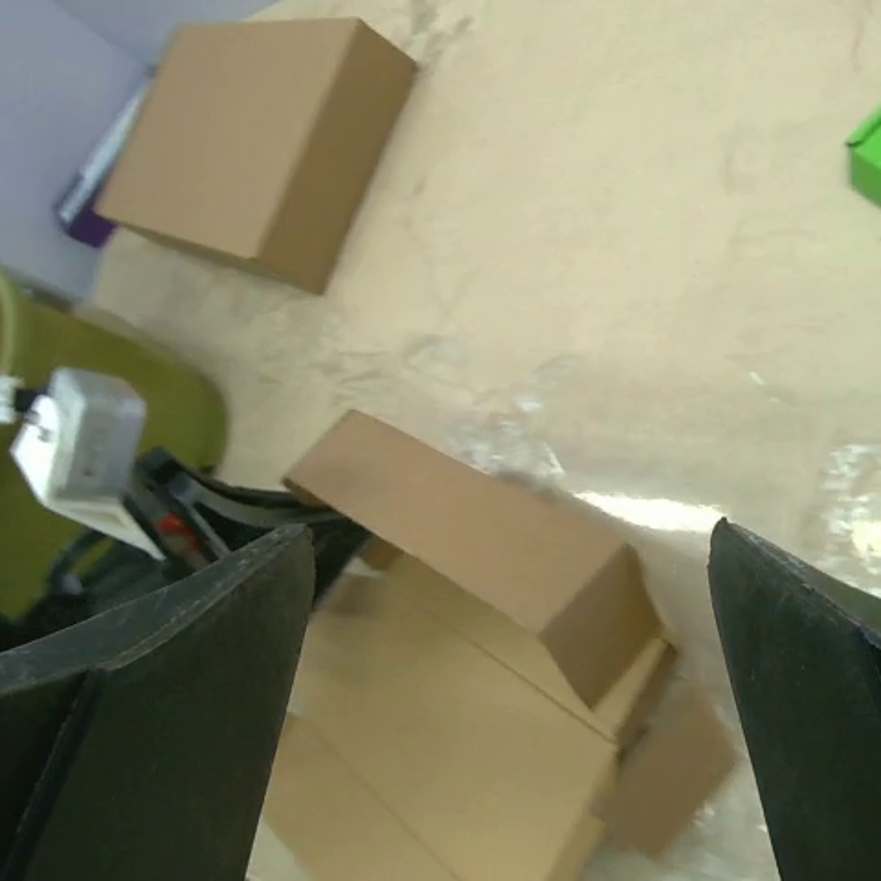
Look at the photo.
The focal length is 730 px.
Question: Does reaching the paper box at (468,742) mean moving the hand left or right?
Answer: The paper box at (468,742)? left.

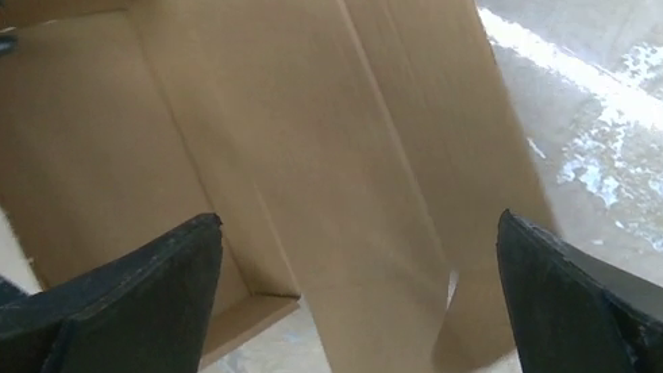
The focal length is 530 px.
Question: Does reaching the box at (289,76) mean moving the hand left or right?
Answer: The box at (289,76)? left.

